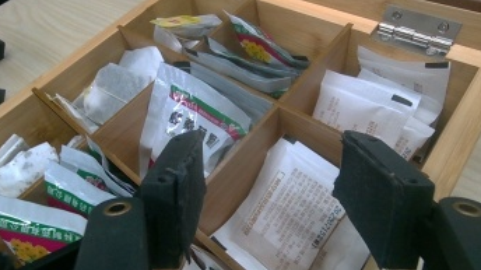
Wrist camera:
Input: Viewing this image upside down (turned, not mirrored), which side of the metal hinge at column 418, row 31 is the white paper sachet at column 6, row 182 on, left or right?
A: right
B: left
Output: A
Input: If the column index for the metal hinge were accidentally copied from the white paper sachet at column 6, row 182, would it be too small or too large, with columns numbered left to right?
A: too large
B: too small
Output: B
